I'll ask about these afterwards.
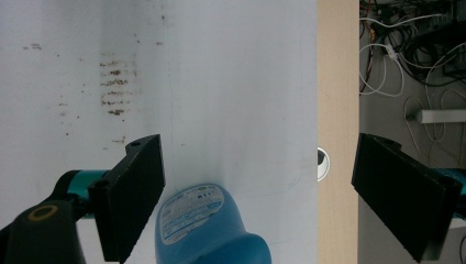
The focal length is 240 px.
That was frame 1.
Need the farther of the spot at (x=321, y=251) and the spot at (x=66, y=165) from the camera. the spot at (x=321, y=251)
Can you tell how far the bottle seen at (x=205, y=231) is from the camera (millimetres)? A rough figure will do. around 189 millimetres
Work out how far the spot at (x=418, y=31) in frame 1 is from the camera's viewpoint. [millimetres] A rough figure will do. around 1278 millimetres
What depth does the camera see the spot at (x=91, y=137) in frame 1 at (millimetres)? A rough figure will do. around 271 millimetres
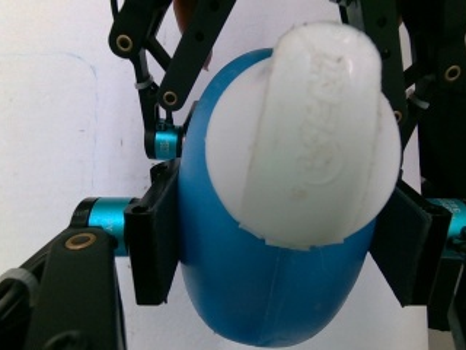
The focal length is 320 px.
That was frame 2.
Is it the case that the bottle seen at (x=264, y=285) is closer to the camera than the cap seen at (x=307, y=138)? no
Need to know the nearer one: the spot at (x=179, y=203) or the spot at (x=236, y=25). the spot at (x=179, y=203)
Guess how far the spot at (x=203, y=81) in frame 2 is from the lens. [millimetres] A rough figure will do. around 297 millimetres
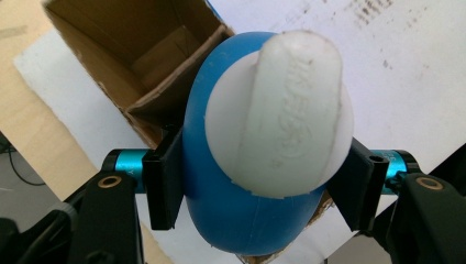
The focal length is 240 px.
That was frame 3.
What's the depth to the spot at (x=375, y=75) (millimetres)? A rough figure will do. around 332 millimetres
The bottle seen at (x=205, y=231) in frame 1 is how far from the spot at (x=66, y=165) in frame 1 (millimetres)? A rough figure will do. around 187 millimetres
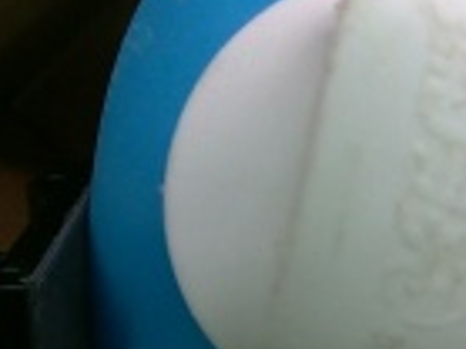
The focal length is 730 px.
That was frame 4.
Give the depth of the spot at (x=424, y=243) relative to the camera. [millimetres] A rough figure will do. around 60 millimetres
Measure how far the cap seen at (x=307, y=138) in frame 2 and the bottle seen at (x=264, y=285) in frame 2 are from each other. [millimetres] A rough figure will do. around 42 millimetres
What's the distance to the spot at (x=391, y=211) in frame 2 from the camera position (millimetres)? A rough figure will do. around 90 millimetres
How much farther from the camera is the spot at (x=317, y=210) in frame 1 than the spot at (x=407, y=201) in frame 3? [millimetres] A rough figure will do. 293 millimetres
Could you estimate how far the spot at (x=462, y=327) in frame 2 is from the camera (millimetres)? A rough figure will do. around 67 millimetres
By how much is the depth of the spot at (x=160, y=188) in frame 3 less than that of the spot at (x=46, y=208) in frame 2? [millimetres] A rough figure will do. 218 millimetres
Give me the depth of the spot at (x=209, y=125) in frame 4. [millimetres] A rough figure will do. around 67 millimetres
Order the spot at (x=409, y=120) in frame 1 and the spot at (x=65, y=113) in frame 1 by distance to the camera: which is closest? the spot at (x=65, y=113) in frame 1
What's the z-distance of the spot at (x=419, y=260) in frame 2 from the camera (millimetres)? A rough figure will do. around 78 millimetres
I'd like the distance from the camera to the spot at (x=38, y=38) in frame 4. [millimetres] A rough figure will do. around 200 millimetres
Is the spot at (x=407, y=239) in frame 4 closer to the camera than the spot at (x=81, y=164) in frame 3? yes
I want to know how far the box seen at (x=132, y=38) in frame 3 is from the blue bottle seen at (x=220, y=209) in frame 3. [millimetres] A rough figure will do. around 255 millimetres
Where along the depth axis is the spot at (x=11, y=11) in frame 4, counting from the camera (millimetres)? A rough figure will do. around 164 millimetres
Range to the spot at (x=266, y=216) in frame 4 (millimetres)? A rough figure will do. around 64 millimetres
